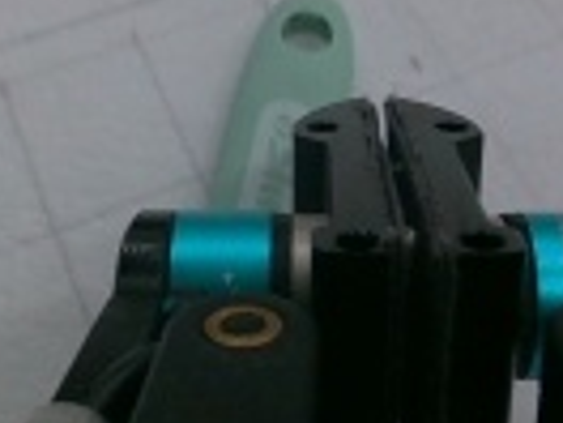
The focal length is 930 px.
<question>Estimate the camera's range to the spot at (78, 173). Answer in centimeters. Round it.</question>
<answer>12cm.</answer>
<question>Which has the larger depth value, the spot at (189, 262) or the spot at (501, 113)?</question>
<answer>The spot at (501, 113).</answer>
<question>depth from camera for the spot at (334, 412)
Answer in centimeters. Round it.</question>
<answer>8cm.</answer>
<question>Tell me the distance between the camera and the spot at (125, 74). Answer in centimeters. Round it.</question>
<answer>13cm.</answer>
